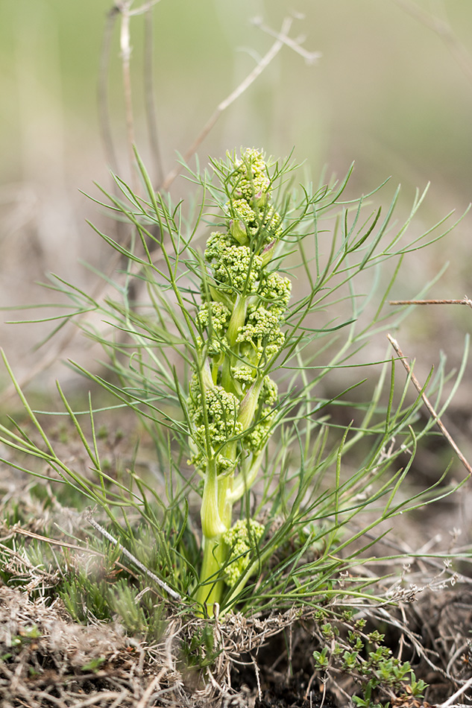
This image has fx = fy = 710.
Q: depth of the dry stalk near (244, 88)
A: The camera is 13.9 inches from the dry stalk near (244, 88).
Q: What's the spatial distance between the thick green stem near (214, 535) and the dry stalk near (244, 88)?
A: It comes to 8.6 inches.
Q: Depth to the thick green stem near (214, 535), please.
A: I'd say 10.7 inches.
